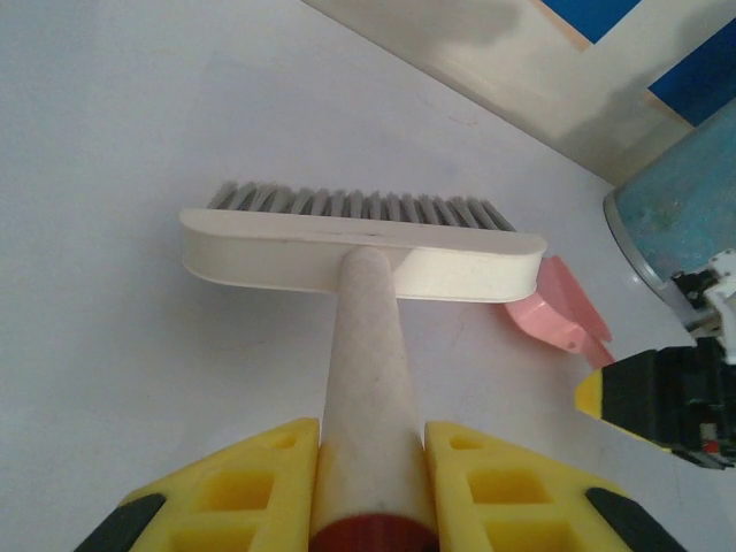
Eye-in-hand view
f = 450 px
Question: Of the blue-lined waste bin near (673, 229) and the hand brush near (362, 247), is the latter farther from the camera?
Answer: Nope.

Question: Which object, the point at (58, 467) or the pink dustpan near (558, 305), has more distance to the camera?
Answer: The pink dustpan near (558, 305).

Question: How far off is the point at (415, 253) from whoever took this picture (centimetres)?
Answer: 17.6 centimetres.

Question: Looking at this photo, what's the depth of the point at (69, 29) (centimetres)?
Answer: 29.0 centimetres.

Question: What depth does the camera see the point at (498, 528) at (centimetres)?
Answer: 6.0 centimetres.

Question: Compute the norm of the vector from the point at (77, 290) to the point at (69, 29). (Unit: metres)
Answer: 0.190 metres.

